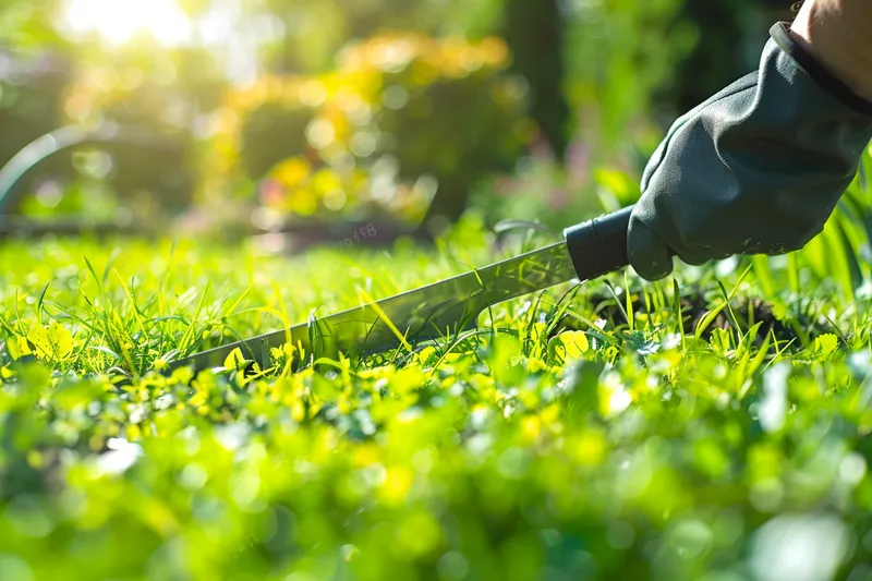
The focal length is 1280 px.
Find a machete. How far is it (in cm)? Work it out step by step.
Position in the image: (440, 299)
Edge pixels: (169, 367), (624, 243)
Size in the image = sqrt((624 - 169)^2 + (367 - 243)^2) = 472 px
True size: about 36.7 cm
Depth = focal length * true size / size in the image = 1280 * 36.7 / 472 = 99.5 cm
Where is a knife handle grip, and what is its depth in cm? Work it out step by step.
Position in the image: (598, 244)
Edge pixels: (576, 274), (632, 206)
Size in the image = sqrt((632 - 576)^2 + (274 - 206)^2) = 88 px
True size: about 6.8 cm
Depth = focal length * true size / size in the image = 1280 * 6.8 / 88 = 98.9 cm
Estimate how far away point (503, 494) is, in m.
0.63
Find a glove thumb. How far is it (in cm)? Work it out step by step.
Position in the image: (648, 251)
Edge pixels: (630, 217), (661, 278)
Size in the image = sqrt((661 - 630)^2 + (278 - 217)^2) = 68 px
True size: about 5.2 cm
Depth = focal length * true size / size in the image = 1280 * 5.2 / 68 = 97.9 cm
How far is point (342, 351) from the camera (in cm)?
99.6
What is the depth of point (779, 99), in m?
0.91
